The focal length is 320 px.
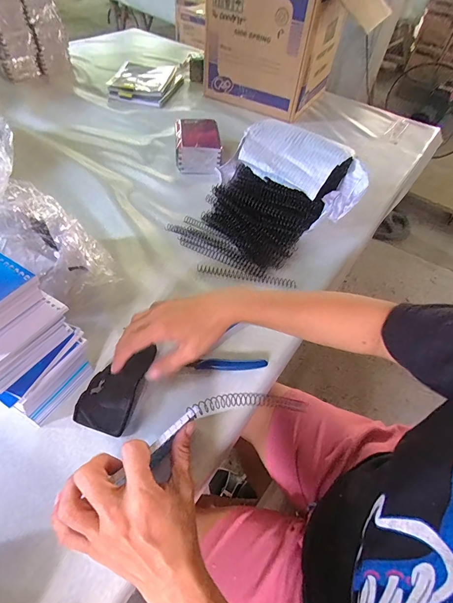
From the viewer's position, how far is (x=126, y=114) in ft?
2.721

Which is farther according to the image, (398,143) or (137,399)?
(398,143)

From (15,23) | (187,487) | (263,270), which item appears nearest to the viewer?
(187,487)

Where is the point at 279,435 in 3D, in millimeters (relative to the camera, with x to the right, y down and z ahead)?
(88, 221, 532)

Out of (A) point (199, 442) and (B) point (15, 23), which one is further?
(B) point (15, 23)

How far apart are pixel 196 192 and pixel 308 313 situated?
0.376 m

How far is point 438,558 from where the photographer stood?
228mm

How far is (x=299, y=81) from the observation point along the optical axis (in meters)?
0.797

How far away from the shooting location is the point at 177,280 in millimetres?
507

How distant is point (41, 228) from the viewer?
0.398 metres

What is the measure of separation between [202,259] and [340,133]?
0.622 metres

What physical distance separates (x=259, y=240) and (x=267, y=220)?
0.145 feet

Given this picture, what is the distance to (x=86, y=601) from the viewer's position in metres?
0.272

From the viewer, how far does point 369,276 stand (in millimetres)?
1600

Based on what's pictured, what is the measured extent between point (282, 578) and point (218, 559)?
0.086 meters

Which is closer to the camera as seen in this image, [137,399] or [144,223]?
[137,399]

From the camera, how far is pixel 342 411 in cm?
56.9

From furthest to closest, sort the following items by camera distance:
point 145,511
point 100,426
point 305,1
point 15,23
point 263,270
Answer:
point 15,23 → point 305,1 → point 263,270 → point 100,426 → point 145,511

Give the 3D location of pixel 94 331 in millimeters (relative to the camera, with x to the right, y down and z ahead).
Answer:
(-182, 41, 443)

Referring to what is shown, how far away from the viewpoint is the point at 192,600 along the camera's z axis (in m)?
0.242

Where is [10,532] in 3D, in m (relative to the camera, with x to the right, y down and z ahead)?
(-0.202, 0.216, 0.300)

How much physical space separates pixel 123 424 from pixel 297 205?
0.437m

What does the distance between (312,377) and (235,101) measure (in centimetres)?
98.4
